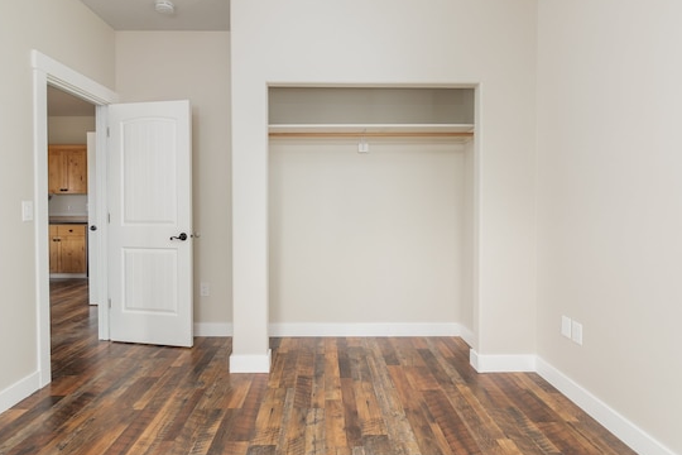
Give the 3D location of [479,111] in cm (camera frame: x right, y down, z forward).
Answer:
(101, -85, 305)

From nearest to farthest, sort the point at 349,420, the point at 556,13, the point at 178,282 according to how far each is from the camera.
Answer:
the point at 349,420 → the point at 556,13 → the point at 178,282

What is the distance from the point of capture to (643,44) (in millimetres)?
2065

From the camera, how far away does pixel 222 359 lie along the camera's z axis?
3215 mm

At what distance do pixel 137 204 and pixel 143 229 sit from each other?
0.22 m

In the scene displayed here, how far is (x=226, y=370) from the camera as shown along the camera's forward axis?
9.86ft

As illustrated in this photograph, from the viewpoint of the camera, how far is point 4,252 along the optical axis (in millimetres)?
2359

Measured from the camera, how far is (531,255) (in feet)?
10.2

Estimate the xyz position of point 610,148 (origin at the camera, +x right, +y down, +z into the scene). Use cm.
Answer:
(147, -43, 230)

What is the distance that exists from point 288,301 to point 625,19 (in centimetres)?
307

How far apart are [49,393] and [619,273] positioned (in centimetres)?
345

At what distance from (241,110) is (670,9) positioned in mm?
2434

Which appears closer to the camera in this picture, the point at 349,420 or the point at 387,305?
the point at 349,420

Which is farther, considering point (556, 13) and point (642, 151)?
point (556, 13)

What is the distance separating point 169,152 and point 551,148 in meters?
2.93

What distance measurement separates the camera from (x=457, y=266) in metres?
3.79

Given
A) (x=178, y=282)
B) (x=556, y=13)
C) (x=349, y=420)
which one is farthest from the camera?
(x=178, y=282)

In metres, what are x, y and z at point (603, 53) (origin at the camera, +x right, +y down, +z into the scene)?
(1.47, -0.98, 2.34)

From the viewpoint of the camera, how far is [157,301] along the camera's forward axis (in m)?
3.51

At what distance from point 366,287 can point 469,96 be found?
75.2 inches

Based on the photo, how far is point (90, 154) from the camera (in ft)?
16.4

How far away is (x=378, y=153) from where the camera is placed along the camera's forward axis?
370cm

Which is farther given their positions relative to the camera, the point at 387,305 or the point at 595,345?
the point at 387,305
